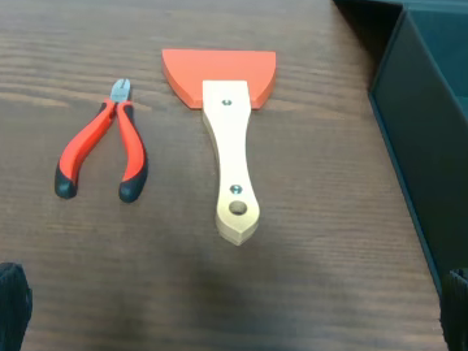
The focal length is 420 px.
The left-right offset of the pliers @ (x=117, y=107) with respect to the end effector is 8.5 centimeters to the left.
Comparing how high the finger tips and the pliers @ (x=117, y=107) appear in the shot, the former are lower.
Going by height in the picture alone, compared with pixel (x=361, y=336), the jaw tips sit higher.
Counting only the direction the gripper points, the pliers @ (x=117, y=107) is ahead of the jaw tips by 20.8 centimeters.
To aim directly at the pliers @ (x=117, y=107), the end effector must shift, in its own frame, down.
